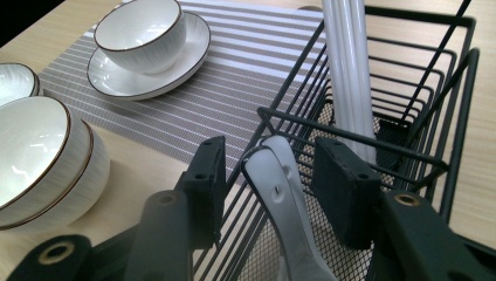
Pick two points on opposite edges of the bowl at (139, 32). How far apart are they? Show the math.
True size ≈ 11.2 cm
Opposite edges: (94, 36), (185, 36)
Size in the image = 185 - 94 = 91 px
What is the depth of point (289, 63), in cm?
34.0
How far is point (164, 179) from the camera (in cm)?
27.3
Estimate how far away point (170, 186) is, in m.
0.27
